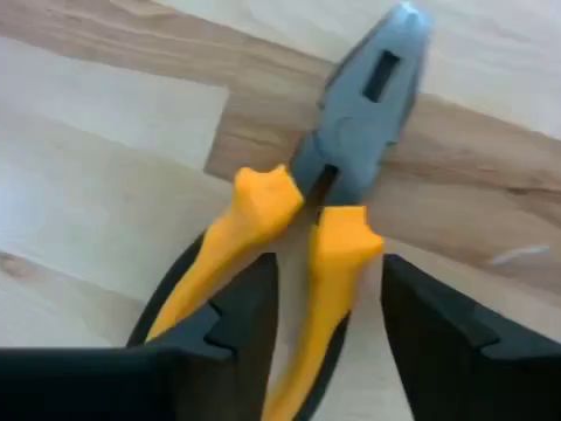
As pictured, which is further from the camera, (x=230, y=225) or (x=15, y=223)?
(x=15, y=223)

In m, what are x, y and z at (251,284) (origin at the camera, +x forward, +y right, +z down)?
(0.084, -0.006, 0.016)

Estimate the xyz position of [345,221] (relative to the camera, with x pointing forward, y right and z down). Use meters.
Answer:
(0.104, 0.018, 0.003)

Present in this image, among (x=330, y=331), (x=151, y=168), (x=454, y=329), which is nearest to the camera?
(x=454, y=329)

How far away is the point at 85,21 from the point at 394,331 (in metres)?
0.14

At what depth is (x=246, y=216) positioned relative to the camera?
105mm

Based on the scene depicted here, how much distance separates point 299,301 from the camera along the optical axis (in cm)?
12.4

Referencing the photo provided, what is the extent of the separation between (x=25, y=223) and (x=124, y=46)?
0.07m

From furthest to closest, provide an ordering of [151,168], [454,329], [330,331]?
1. [151,168]
2. [330,331]
3. [454,329]

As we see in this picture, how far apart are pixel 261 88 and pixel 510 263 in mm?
98

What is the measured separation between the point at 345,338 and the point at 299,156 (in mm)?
61

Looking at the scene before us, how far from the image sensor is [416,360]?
0.08 meters

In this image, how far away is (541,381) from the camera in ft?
0.14

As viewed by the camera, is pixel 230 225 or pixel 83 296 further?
pixel 83 296

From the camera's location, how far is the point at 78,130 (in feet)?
0.43

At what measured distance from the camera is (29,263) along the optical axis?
0.13m

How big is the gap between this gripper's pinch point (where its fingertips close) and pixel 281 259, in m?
0.02

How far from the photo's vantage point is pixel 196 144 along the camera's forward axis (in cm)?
12.6

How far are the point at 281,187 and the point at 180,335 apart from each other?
53mm

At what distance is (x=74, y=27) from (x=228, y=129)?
0.06m

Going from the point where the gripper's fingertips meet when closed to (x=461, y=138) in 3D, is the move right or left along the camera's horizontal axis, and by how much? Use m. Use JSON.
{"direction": "right", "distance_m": 0.040}

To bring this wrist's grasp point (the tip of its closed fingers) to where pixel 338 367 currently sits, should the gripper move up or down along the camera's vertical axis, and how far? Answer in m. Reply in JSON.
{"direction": "down", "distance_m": 0.033}

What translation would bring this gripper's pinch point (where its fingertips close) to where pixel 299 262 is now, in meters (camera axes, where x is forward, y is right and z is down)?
(0.015, -0.011, -0.002)

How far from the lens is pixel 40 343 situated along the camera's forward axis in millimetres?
134

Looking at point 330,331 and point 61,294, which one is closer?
point 330,331

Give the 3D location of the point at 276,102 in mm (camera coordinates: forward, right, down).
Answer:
(123, -1, -35)

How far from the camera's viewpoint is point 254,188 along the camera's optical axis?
0.10m
